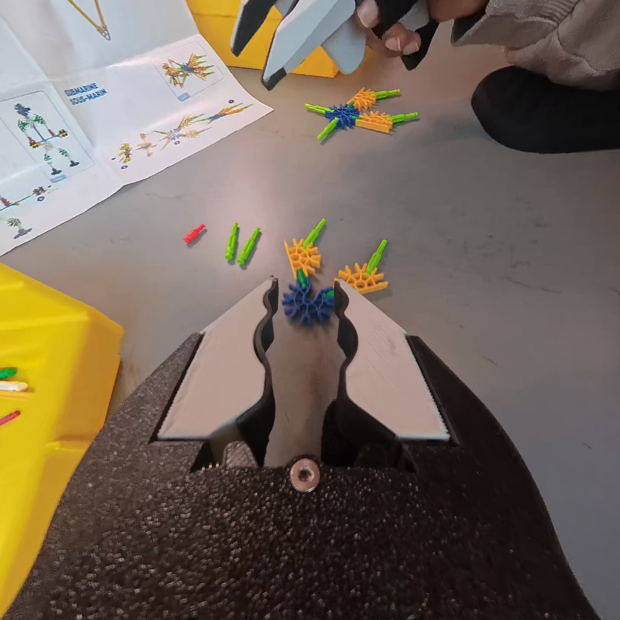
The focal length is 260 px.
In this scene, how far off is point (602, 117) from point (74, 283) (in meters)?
0.465

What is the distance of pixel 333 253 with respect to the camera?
8.09 inches

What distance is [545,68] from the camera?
220 mm

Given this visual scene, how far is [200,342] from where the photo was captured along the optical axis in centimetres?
9.1

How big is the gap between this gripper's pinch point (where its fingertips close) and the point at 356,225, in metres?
0.094

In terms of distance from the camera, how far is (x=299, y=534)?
4.4 cm

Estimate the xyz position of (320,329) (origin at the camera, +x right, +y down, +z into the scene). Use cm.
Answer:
(0.7, 1.3, 17.7)

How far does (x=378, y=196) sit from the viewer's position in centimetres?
23.0

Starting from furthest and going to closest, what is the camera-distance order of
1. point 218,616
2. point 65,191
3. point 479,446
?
1. point 65,191
2. point 479,446
3. point 218,616

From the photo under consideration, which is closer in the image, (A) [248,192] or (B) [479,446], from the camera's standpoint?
(B) [479,446]

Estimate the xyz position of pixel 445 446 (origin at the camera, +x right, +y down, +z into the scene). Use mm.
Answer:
(32, 32, 62)

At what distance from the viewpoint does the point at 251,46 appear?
33.0 centimetres

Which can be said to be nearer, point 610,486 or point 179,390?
point 179,390

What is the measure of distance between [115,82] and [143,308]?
28.1 cm

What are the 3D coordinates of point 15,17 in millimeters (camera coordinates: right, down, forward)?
(-256, -254, 226)

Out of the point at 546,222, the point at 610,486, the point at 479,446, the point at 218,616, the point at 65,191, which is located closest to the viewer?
the point at 218,616

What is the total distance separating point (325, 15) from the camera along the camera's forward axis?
148 mm

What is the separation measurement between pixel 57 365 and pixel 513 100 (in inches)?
15.89

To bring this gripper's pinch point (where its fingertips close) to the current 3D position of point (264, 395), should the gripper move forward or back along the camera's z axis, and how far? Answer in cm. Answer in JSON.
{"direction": "back", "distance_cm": 8.0}

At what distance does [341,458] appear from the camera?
0.142 metres

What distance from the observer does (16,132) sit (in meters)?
0.246

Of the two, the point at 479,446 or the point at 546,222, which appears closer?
the point at 479,446

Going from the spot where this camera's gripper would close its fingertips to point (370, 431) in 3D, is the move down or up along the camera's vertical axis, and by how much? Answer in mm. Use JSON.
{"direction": "down", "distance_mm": 46}

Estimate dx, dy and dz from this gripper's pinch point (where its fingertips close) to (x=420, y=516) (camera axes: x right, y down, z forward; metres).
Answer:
(0.020, 0.051, -0.106)

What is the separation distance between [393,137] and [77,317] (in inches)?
11.95

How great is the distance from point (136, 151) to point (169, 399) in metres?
0.331

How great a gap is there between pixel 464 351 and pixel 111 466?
176 mm
